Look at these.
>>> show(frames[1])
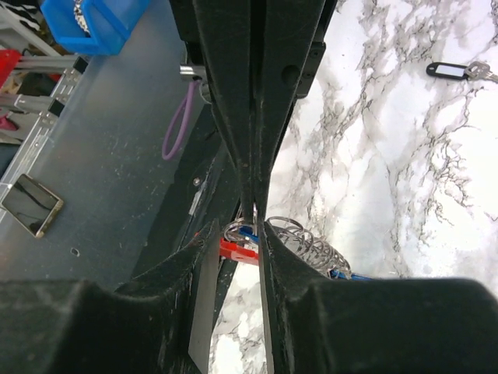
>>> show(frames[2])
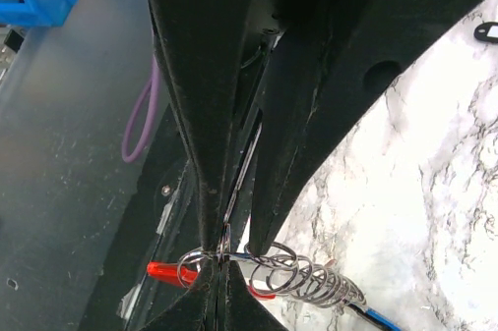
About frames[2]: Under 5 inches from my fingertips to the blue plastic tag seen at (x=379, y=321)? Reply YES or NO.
NO
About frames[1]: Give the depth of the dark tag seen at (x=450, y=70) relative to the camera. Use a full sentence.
The distance from the camera to the dark tag seen at (x=450, y=70) is 14.5 inches.
